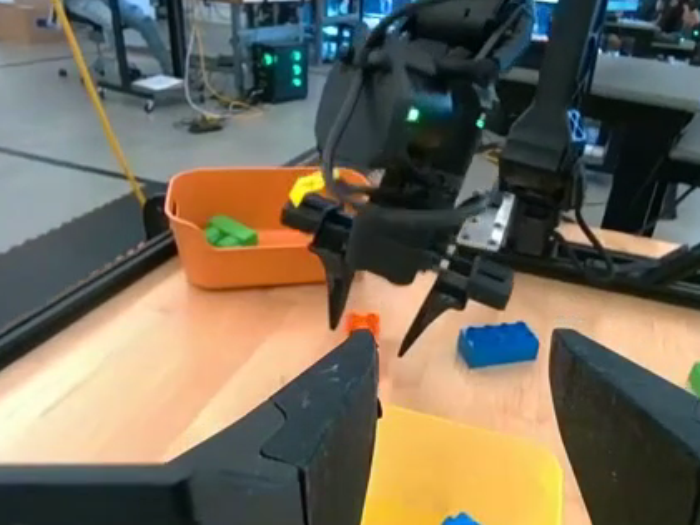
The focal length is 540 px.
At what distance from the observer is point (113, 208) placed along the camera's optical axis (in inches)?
111.15

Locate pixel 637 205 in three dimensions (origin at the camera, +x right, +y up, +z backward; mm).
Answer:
(521, 104, -923)

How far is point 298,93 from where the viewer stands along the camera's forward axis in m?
5.115

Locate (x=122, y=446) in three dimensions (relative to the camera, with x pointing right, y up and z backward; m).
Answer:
(-0.148, -0.120, -0.368)

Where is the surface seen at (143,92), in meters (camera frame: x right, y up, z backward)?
(-1.686, 1.409, -4.657)

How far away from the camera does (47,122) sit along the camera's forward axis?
4.036 m

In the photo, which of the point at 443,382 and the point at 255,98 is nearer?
the point at 443,382

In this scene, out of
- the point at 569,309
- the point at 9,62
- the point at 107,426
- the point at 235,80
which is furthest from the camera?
the point at 9,62

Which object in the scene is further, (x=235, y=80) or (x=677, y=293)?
(x=235, y=80)

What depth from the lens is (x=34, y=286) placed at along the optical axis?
6.980 ft

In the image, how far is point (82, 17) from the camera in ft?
15.159

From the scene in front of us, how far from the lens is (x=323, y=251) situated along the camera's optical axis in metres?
0.407

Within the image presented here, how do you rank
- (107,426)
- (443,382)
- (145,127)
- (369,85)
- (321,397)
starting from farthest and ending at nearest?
1. (145,127)
2. (443,382)
3. (107,426)
4. (369,85)
5. (321,397)

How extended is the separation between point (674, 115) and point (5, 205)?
298.5cm

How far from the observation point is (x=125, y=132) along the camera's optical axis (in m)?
3.968

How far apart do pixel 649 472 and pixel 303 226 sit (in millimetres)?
355

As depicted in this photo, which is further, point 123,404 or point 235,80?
point 235,80

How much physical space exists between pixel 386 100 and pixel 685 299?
1.434ft

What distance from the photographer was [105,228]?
8.541 feet

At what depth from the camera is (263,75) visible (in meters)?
4.930

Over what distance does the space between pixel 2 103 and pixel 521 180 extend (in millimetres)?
4869

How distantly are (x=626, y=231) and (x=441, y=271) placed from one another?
0.706 m

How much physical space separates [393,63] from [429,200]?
97 mm
